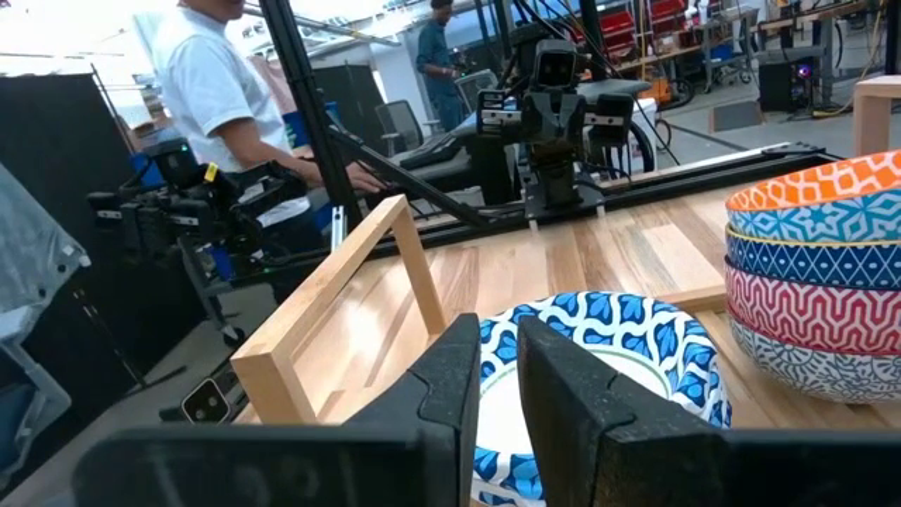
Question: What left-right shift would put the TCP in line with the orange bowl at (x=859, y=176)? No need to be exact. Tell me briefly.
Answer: My estimate is 26 centimetres right.

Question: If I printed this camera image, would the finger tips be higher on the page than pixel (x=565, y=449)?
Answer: Yes.

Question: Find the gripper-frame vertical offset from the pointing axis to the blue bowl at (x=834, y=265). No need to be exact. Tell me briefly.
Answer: The gripper should go 3 centimetres down.

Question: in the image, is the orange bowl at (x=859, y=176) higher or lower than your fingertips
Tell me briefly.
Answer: In the image, the orange bowl at (x=859, y=176) appears higher than the fingertips.

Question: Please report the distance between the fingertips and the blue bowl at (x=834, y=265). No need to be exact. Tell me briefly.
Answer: Approximately 22 centimetres.

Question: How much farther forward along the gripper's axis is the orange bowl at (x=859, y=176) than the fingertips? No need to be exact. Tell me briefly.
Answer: About 20 centimetres.

